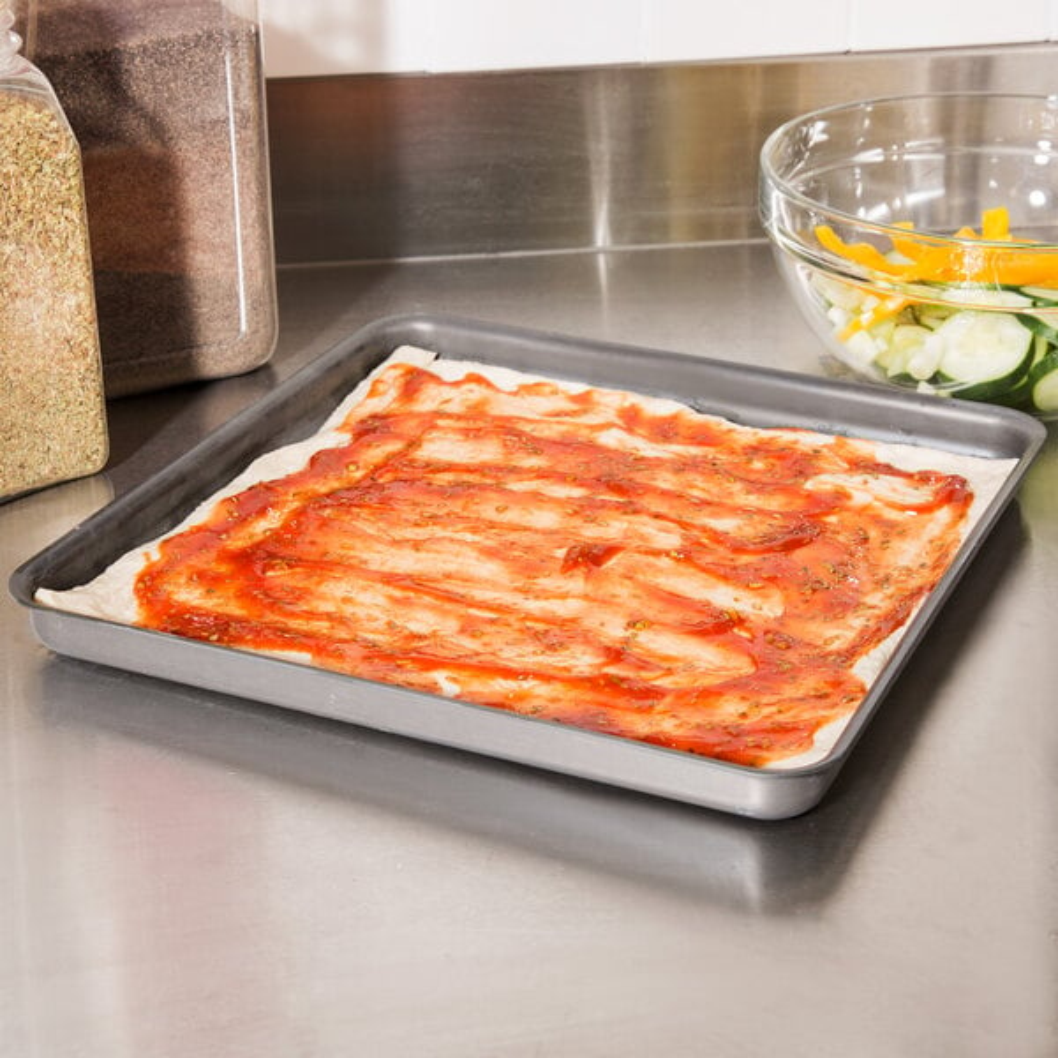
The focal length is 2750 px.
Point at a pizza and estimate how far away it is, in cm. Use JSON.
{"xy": [566, 559], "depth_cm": 119.2}
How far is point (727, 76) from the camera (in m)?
1.548
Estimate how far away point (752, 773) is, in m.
1.033
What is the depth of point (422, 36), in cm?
153.4
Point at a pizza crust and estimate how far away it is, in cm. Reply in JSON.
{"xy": [290, 459], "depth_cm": 128.8}
